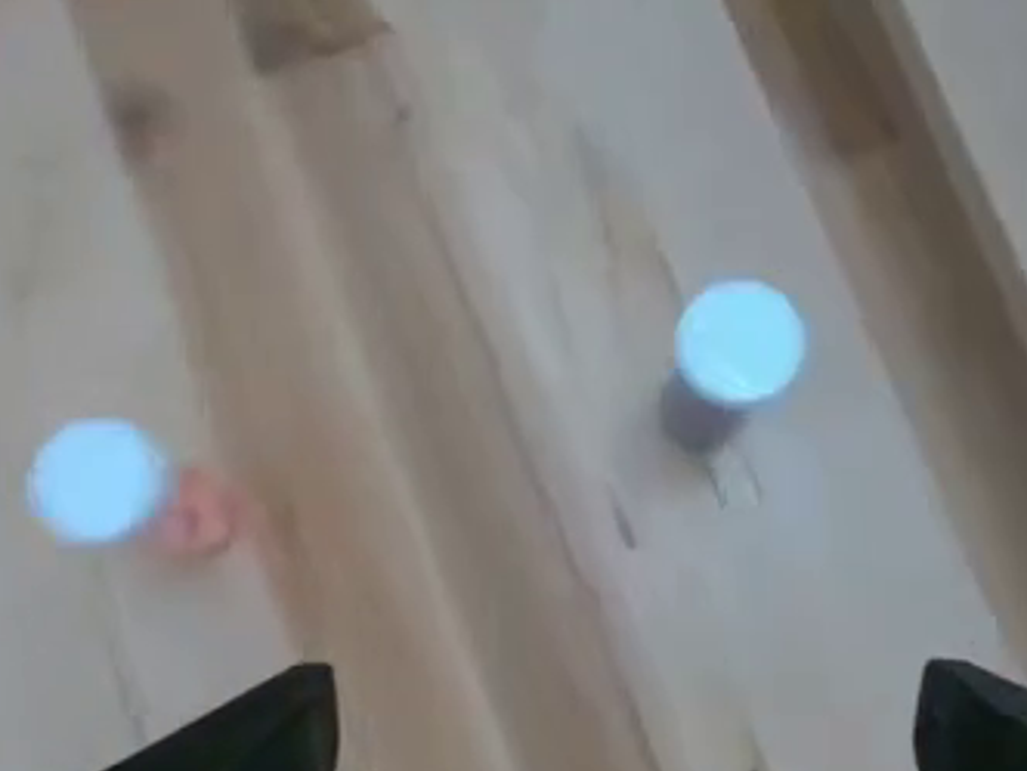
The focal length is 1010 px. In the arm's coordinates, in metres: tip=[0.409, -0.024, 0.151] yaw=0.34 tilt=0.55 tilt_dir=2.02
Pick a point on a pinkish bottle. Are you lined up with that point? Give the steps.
Pinkish bottle: at (100, 484)
Where the gripper would land: (620, 714)
Offset right in the image ≈ -0.110 m
Offset up in the image ≈ 0.048 m
Image right, in the arm's axes = (cos(yaw), sin(yaw)) = (cos(0.34), sin(0.34)) = (0.943, 0.333)
Image up, in the arm's axes = (-sin(yaw), cos(yaw)) = (-0.333, 0.943)
Move = offset right × image right + offset up × image up = -0.110 × (0.943, 0.333) + 0.048 × (-0.333, 0.943) = (-0.120, 0.009) m
Target = tip + move = (0.409, -0.024) + (-0.120, 0.009) = (0.289, -0.015) m
Length of the move = √((-0.120)² + 0.009²) = 0.120 m
Lined up (within 0.02 m)? 0.120 ≥ 0.02, so no
